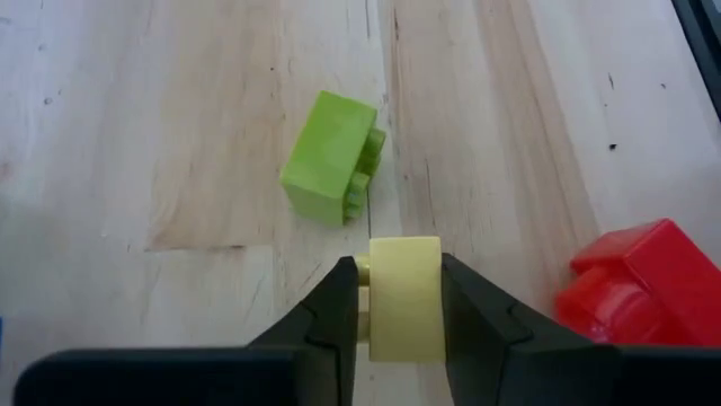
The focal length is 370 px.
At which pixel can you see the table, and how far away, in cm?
(169, 135), 13.0 cm

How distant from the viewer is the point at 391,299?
9.1 centimetres

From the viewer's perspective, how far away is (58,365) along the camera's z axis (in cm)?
3.5

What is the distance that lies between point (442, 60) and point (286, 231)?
9.1 centimetres

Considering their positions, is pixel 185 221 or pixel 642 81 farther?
pixel 642 81

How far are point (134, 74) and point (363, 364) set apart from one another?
133mm

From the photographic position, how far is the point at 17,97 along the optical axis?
0.430 feet

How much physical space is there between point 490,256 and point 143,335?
11.5 centimetres

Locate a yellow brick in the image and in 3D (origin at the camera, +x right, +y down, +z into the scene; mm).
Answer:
(403, 296), at (10, 22, 91)

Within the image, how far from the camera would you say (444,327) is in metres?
0.089

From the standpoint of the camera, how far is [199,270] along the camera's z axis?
118mm

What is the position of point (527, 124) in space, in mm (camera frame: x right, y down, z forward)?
(63, -32, 140)

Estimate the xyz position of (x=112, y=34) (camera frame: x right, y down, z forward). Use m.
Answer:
(-0.098, -0.067, 0.140)

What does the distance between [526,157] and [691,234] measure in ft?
0.213

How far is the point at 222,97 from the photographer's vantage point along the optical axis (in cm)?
13.6

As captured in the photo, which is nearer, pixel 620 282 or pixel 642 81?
pixel 620 282

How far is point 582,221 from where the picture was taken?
0.427ft

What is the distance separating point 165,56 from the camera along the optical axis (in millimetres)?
139

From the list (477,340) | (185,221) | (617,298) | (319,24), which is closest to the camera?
(477,340)
